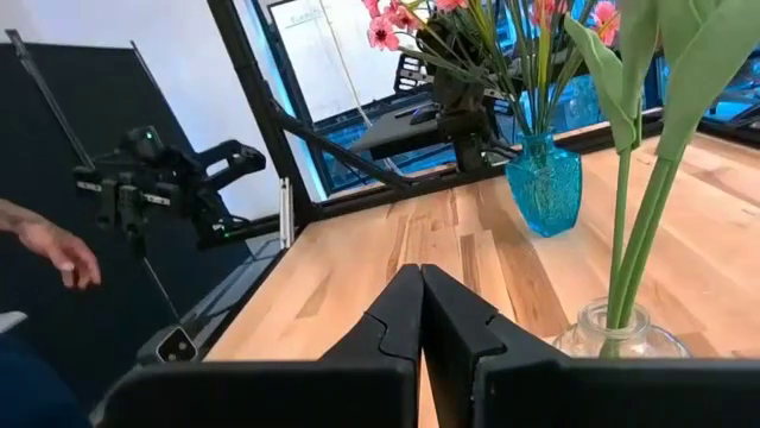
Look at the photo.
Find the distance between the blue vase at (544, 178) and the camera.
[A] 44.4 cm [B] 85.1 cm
[A] 44.4 cm
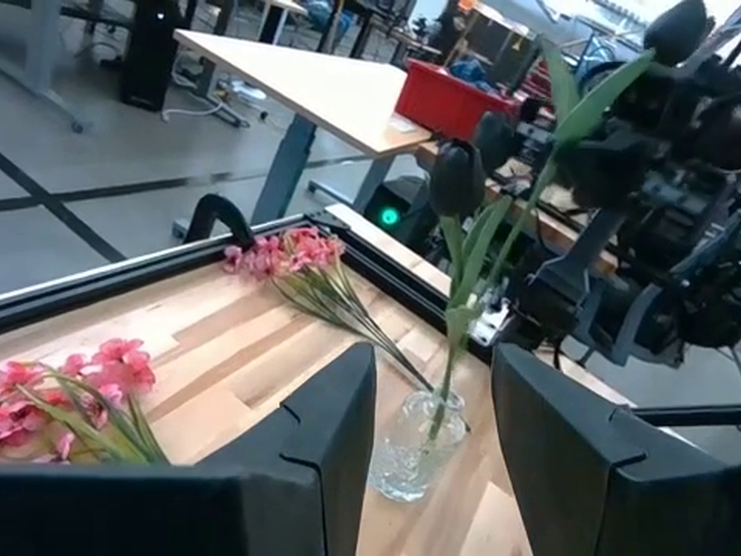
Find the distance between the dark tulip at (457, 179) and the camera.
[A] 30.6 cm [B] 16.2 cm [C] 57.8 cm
[A] 30.6 cm
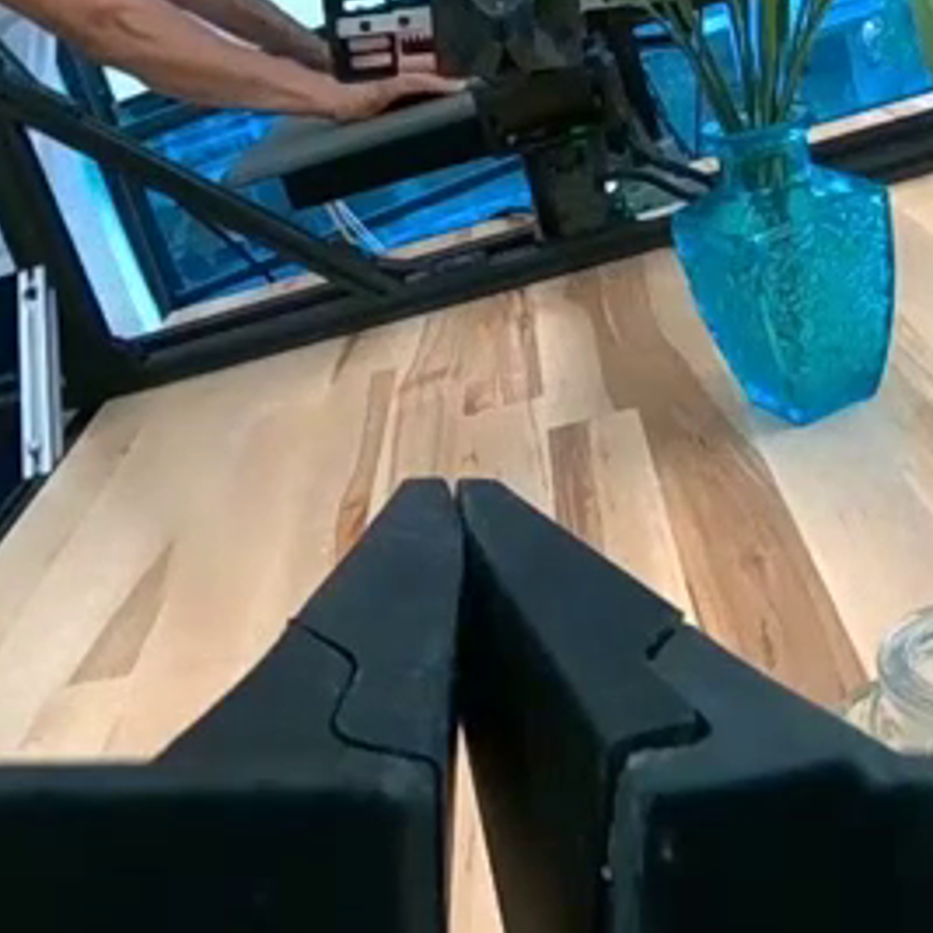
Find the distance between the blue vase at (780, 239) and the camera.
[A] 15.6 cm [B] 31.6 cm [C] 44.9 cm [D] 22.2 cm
[C] 44.9 cm
